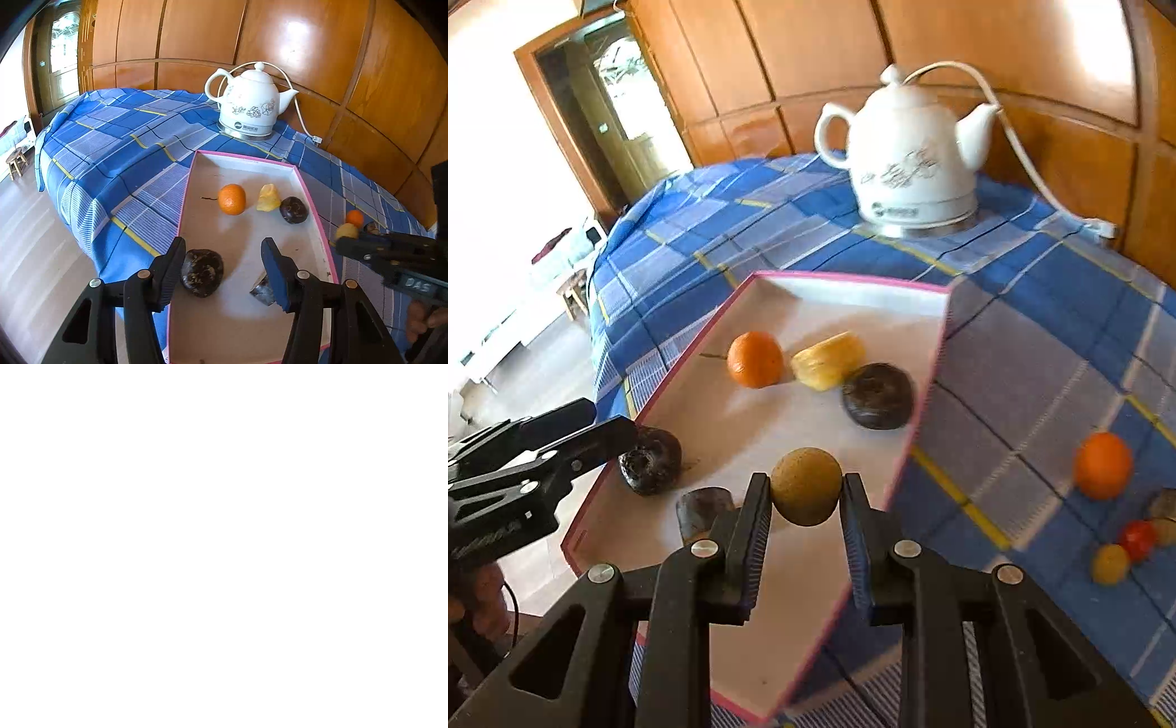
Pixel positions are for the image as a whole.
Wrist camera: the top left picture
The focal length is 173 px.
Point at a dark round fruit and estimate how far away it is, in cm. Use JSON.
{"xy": [294, 210], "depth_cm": 23.2}
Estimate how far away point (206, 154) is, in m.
0.291
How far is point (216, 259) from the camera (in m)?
0.161
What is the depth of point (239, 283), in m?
0.173
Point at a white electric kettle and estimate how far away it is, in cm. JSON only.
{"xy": [249, 108], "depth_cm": 35.5}
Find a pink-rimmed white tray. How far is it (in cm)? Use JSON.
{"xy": [252, 238], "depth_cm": 21.8}
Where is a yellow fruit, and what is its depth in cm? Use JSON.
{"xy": [268, 198], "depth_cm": 23.0}
